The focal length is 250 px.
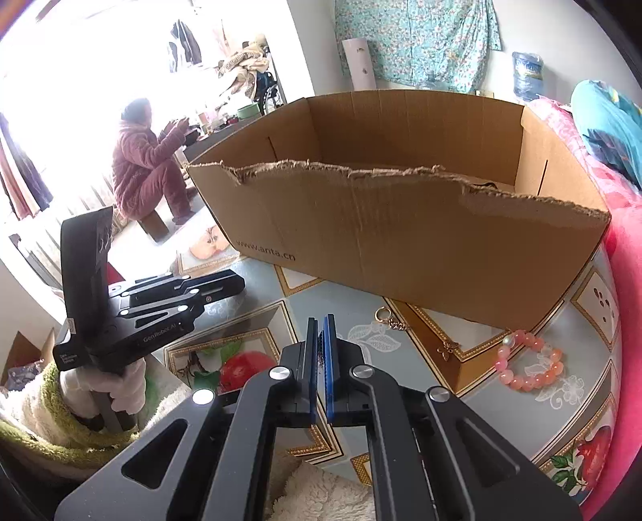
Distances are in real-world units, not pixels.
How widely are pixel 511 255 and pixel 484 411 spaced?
9.8 cm

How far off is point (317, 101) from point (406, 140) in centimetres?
13.7

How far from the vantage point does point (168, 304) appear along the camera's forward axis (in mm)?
153

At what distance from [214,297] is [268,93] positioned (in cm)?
229.1

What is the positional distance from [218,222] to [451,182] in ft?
0.702

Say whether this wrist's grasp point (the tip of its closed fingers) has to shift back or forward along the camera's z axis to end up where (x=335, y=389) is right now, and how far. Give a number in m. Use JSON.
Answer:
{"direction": "back", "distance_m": 0.055}

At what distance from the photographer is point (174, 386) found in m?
0.173

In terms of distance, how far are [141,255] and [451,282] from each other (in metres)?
1.731

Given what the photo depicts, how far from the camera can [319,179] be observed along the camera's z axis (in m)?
0.127

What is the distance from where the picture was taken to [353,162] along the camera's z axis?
1.136 ft

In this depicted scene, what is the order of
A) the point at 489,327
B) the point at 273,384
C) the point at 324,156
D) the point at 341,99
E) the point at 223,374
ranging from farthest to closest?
the point at 324,156
the point at 341,99
the point at 223,374
the point at 489,327
the point at 273,384

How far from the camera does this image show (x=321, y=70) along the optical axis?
1.472 meters

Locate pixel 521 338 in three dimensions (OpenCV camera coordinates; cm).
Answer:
(14.4, 5.2, 12.5)

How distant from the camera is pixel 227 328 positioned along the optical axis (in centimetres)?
20.3

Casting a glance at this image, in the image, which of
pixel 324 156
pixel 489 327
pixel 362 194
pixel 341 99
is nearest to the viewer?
pixel 362 194

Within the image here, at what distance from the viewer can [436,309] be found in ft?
0.544

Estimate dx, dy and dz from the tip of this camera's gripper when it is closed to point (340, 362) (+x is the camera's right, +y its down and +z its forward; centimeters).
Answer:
(0.7, 0.0, -4.2)

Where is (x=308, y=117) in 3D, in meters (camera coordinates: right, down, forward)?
(-0.014, -0.215, 0.314)

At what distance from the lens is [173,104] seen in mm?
1807

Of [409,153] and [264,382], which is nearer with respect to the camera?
[264,382]

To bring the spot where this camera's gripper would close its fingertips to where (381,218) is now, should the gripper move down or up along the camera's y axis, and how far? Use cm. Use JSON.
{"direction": "up", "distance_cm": 6.2}

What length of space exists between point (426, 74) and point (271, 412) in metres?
2.254

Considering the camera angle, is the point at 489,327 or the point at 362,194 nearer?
the point at 362,194

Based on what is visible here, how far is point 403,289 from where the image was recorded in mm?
167

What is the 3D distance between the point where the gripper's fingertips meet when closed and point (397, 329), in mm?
68

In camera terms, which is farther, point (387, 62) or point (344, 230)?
point (387, 62)

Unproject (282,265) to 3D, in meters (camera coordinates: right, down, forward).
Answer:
(-0.034, 0.001, 0.235)
